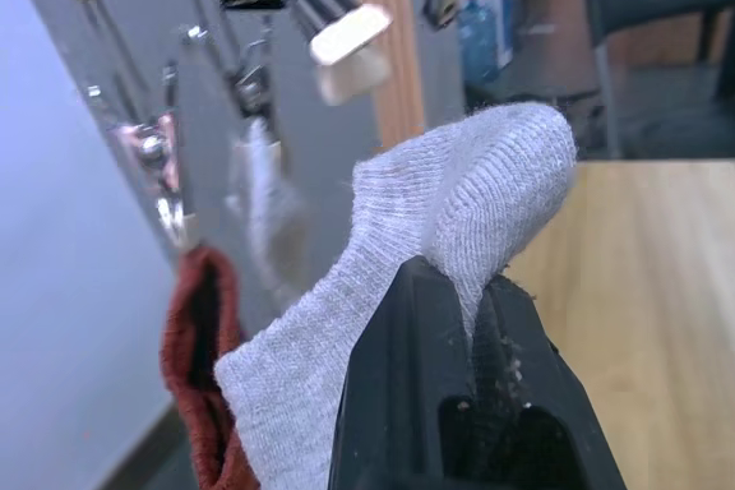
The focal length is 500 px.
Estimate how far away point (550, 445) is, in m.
0.064
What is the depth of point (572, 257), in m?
0.431
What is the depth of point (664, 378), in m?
0.308
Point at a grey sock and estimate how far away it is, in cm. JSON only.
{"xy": [461, 194], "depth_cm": 8.9}
